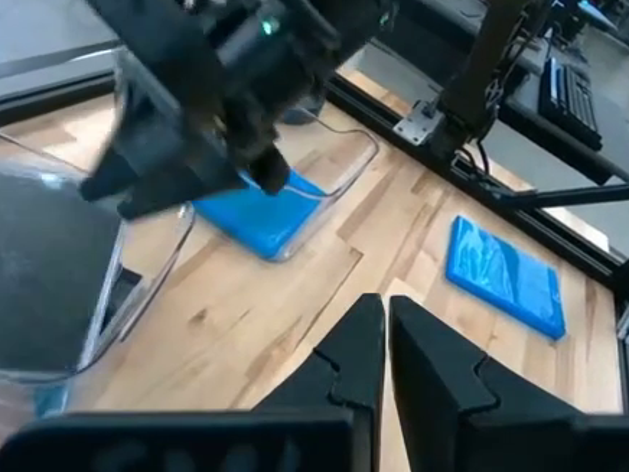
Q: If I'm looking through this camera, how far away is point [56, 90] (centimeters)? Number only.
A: 53.7
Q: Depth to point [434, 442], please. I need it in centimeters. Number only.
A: 6.9
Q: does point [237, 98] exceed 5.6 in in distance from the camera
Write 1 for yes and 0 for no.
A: 1
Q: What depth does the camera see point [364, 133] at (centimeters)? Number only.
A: 77.1
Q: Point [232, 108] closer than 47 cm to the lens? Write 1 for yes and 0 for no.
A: 1
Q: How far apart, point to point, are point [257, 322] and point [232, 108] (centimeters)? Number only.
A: 22.9
